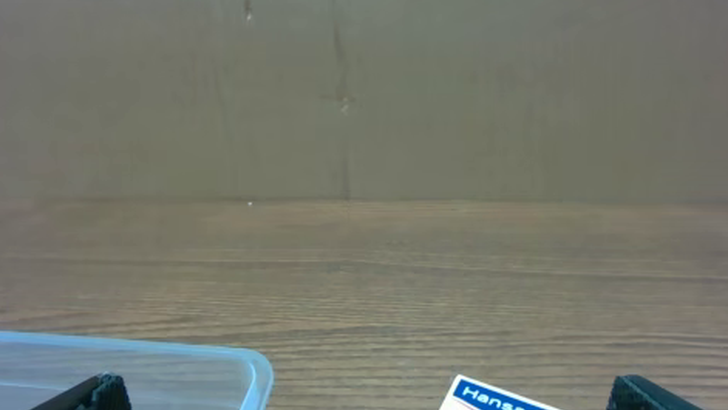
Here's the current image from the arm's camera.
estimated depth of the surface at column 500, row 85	560 millimeters.
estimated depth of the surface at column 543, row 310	417 millimeters.
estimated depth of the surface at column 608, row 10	517 millimeters.
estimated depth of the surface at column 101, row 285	482 millimeters.
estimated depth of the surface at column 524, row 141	582 millimeters.
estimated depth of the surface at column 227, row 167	641 millimeters.
